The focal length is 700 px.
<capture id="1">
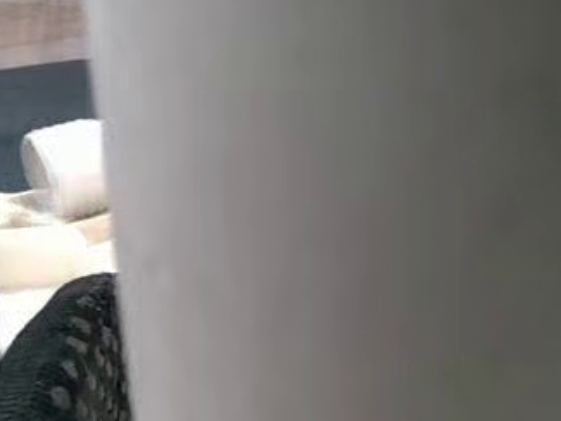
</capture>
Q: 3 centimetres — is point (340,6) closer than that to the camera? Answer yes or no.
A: no
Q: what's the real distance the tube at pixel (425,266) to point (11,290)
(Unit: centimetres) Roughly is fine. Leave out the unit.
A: 32
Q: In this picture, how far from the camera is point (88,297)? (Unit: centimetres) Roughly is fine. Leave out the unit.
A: 8
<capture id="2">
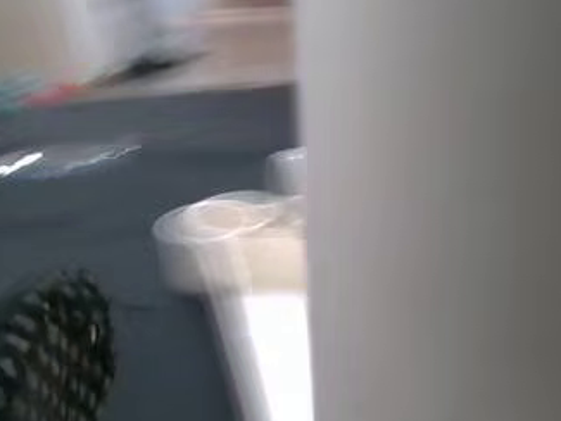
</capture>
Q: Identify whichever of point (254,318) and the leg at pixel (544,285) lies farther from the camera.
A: point (254,318)
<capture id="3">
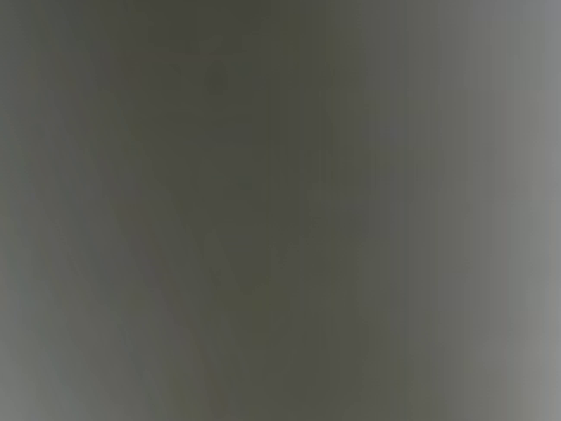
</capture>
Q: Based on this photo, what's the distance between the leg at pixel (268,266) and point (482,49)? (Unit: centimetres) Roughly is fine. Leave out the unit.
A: 2
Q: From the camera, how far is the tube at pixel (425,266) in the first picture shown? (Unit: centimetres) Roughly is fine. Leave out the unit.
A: 5
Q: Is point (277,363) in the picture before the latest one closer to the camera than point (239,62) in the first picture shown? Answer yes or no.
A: no
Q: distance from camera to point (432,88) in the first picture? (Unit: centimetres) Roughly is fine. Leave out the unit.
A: 5
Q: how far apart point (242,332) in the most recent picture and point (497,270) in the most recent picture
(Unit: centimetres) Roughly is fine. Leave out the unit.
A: 2
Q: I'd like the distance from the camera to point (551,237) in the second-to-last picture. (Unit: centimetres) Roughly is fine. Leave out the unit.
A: 4
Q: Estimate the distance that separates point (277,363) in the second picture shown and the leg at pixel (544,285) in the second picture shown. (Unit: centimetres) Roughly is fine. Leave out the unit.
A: 30
